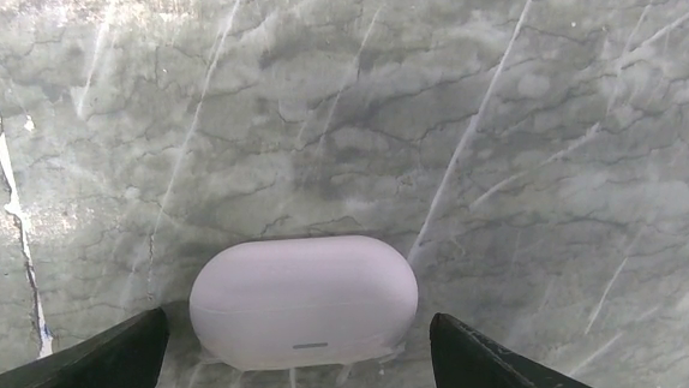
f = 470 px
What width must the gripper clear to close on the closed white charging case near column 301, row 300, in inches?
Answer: 1.5 inches
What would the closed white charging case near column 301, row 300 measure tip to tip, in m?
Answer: 0.066 metres
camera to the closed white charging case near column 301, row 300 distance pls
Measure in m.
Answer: 0.130 metres
